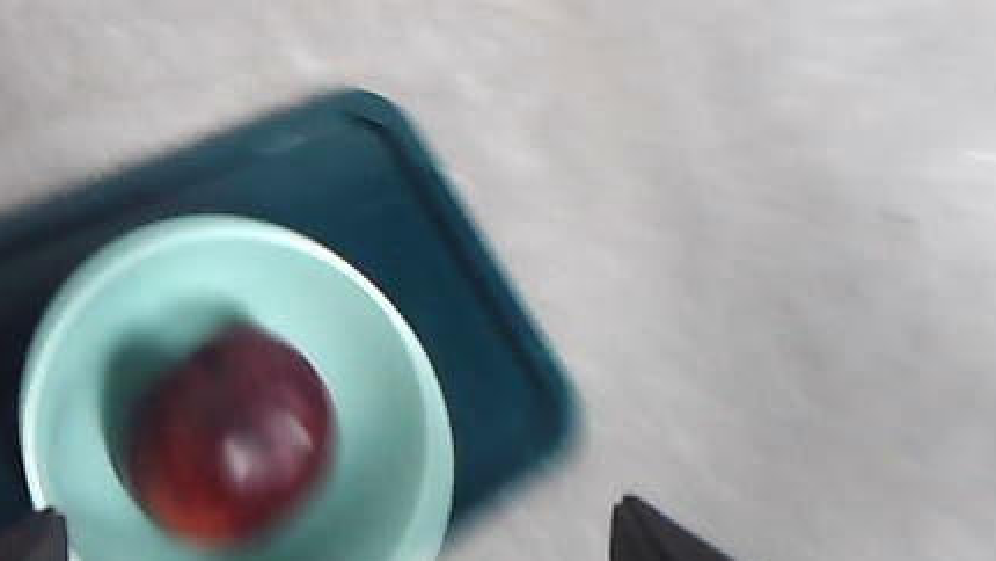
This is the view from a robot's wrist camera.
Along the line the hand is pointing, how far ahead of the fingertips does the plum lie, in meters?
0.154m

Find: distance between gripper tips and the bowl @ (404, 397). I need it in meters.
0.204m

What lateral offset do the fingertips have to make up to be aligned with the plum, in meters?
Left: 0.031m

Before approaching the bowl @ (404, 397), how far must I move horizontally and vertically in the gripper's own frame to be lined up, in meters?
Right: 0.018m, down: 0.078m

